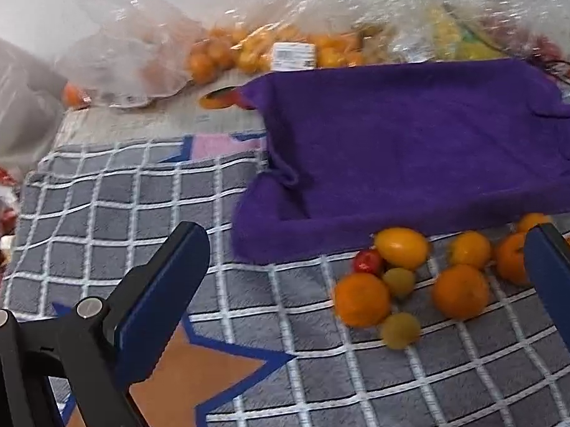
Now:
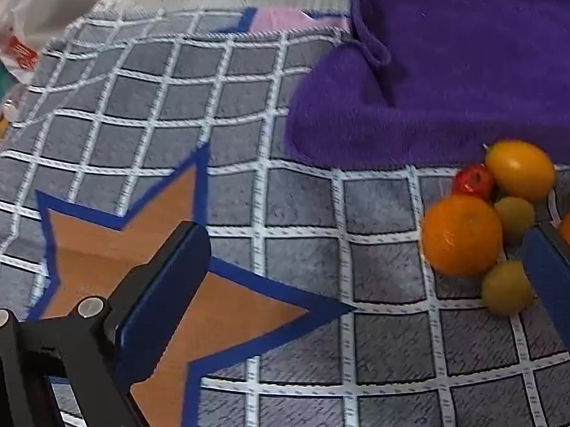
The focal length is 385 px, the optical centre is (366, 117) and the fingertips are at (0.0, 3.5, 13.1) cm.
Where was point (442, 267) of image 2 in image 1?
[351, 322]
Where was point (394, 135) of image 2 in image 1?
[307, 236]
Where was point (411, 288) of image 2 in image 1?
[332, 338]
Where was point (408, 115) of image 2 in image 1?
[315, 223]
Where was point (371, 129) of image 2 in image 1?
[290, 236]
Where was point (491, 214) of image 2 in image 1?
[379, 283]
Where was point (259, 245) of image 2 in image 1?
[227, 323]
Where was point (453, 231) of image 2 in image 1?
[355, 298]
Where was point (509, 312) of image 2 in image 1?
[403, 347]
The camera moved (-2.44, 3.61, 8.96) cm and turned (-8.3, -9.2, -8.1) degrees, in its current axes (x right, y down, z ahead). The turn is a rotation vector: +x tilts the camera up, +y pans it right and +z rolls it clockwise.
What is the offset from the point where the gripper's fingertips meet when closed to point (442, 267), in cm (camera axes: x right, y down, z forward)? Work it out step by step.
In image 1: (351, 322)
Lens distortion: too large to triangulate
Depth ≈ 16.7 cm
Right of the camera ≈ 3.5 cm
Down from the camera ≈ 7.0 cm
From the fingertips = (right, down, depth) − fingertips = (3.5, 7.0, 16.7) − (0.0, 3.5, 13.1) = (3.5, 3.5, 3.6) cm
Between the fingers? no
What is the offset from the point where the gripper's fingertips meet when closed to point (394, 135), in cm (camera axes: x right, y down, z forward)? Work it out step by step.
In image 1: (307, 236)
Lens distortion: too large to triangulate
Depth ≈ 20.4 cm
Right of the camera = (x − centre x) × depth / focal length = (394 − 366) × 20.4 / 385 = 1.5 cm
Down from the camera = (y − centre y) × depth / focal length = (135 − 117) × 20.4 / 385 = 1.0 cm
From the fingertips = (right, down, depth) − fingertips = (1.5, 1.0, 20.4) − (0.0, 3.5, 13.1) = (1.5, -2.5, 7.3) cm
Between the fingers? no
